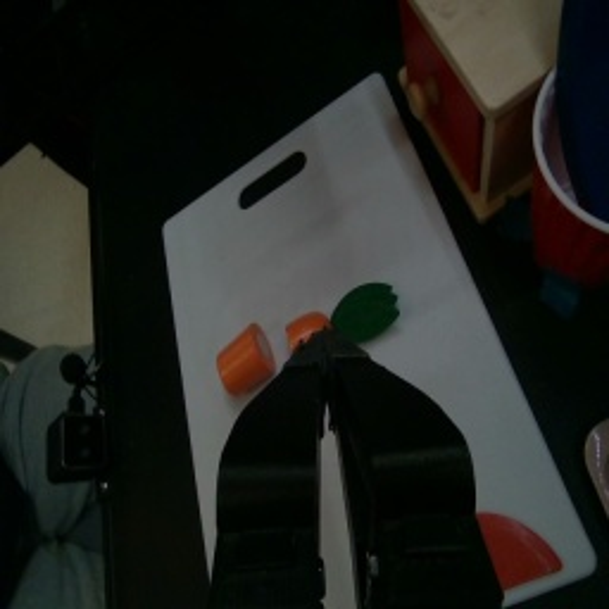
**Camera-to-spot at pixel (369, 322) range? Give it in cm. Leave out the unit.**
30.6

**Measure the straight-line distance from the spot at pixel (396, 291) to the spot at pixel (369, 322). Give it in cm. Leave out the unit.**
2.9

**What's the camera's distance to the spot at pixel (396, 291)? Give it in cm. Leave out the unit.**
30.6

